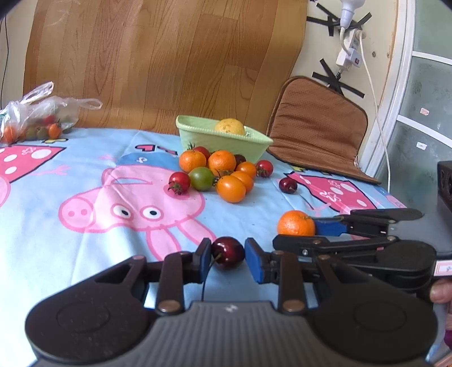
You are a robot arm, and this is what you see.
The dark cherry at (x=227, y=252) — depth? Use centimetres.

Roughly 14.5 cm.

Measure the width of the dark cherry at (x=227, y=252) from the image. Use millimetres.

Roughly 22 mm.

